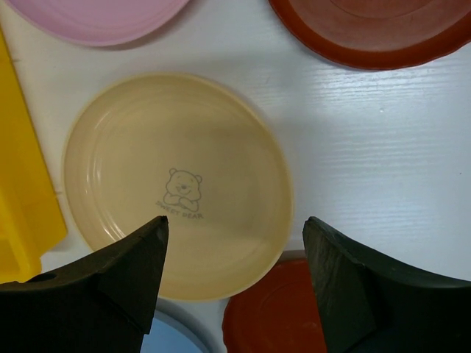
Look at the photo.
**How far across, left or right, is the yellow plastic bin at <32, 220> from the jaws?**
Left 17.4 cm

**lateral delta fingertips to the pink plate at <87, 22>**
Left 11.7 cm

**Should the TCP slide left or right to align with the dark red-brown plate at <272, 318>?**
Right

**Forward distance along the tool axis, fingertips to the pink plate at <87, 22>?**
16.2 cm

**How much farther forward along the gripper's axis is the yellow plastic bin at <32, 220> than the fingertips?**
5.4 cm

